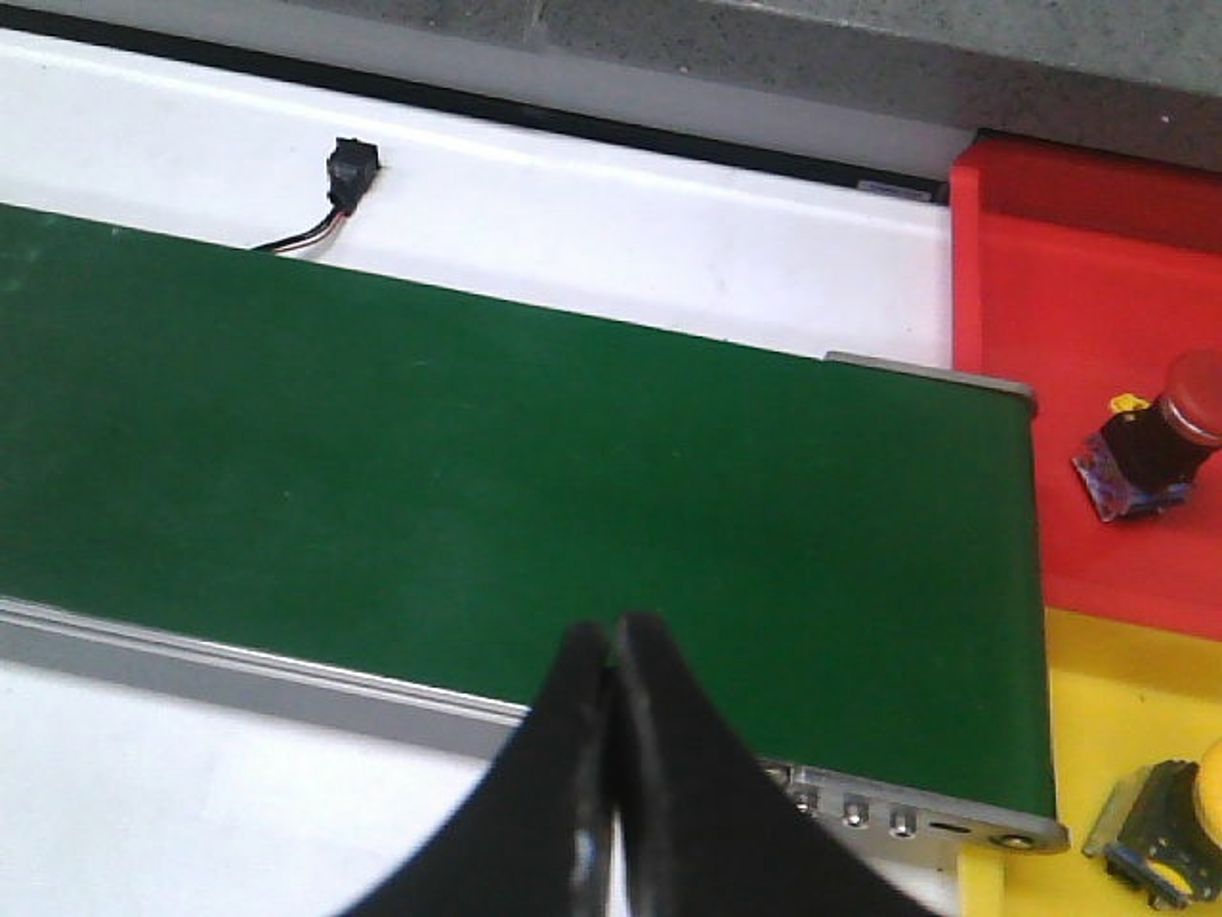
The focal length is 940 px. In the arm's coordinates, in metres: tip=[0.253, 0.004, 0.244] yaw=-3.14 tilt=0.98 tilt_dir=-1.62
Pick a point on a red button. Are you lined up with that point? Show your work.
Red button: at (1194, 377)
Where the gripper would land if it went straight down: (584, 916)
Offset right in the picture ~ 0.220 m
Offset up in the picture ~ 0.175 m
Picture right, in the arm's axes = (cos(yaw), sin(yaw)) = (cos(-3.14), sin(-3.14)) = (-1.000, -0.002)
Picture up, in the arm's axes = (-sin(yaw), cos(yaw)) = (0.002, -1.000)
Move = offset right * picture right + offset up * picture up = 0.220 * (-1.000, -0.002) + 0.175 * (0.002, -1.000) = (-0.220, -0.175) m
Goal = tip + move = (0.253, 0.004) + (-0.220, -0.175) = (0.033, -0.171) m
Distance to move = sqrt((-0.220)**2 + (-0.175)**2) = 0.281 m
Lined up (within 0.02 m)? 0.281 >= 0.02, so no
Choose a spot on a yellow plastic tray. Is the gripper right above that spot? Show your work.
Yellow plastic tray: at (1135, 688)
Where the gripper would land if it went straight down: (584, 916)
Offset right in the picture ~ 0.210 m
Offset up in the picture ~ 0.088 m
Picture right, in the arm's axes = (cos(yaw), sin(yaw)) = (cos(-3.14), sin(-3.14)) = (-1.000, -0.002)
Picture up, in the arm's axes = (-sin(yaw), cos(yaw)) = (0.002, -1.000)
Move = offset right * picture right + offset up * picture up = 0.210 * (-1.000, -0.002) + 0.088 * (0.002, -1.000) = (-0.210, -0.088) m
Goal = tip + move = (0.253, 0.004) + (-0.210, -0.088) = (0.043, -0.084) m
Distance to move = sqrt((-0.210)**2 + (-0.088)**2) = 0.228 m
Lined up (within 0.02 m)? 0.228 >= 0.02, so no
